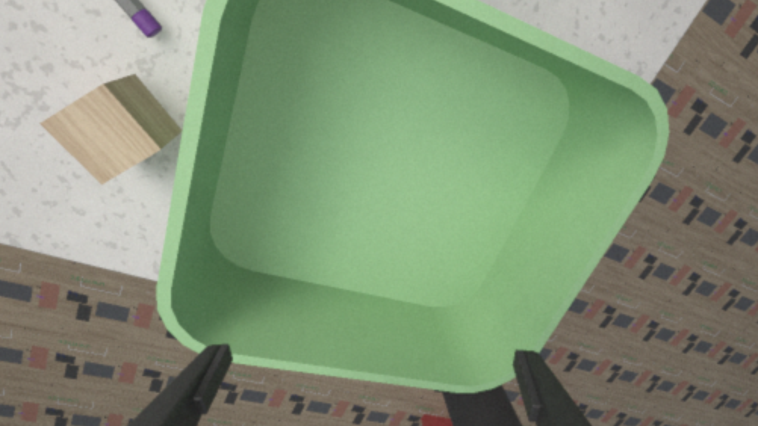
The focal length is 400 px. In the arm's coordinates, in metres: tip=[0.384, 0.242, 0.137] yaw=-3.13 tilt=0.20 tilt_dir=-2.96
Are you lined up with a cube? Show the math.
Cube: pixel (112, 127)
Going straight down, the gripper lands at: (343, 171)
Gap right in the image ≈ -0.113 m
Gap up in the image ≈ 0.044 m
Image right, in the arm's axes = (cos(yaw), sin(yaw)) = (cos(-3.13), sin(-3.13)) = (-1.000, -0.012)
Image up, in the arm's axes = (-sin(yaw), cos(yaw)) = (0.012, -1.000)
Move = gap right × image right + gap up × image up = -0.113 × (-1.000, -0.012) + 0.044 × (0.012, -1.000) = (0.114, -0.043) m
Target = tip + move = (0.384, 0.242) + (0.114, -0.043) = (0.498, 0.199) m
Distance to move = √(0.114² + (-0.043)²) = 0.122 m
Lined up (within 0.02 m)? 0.122 ≥ 0.02, so no
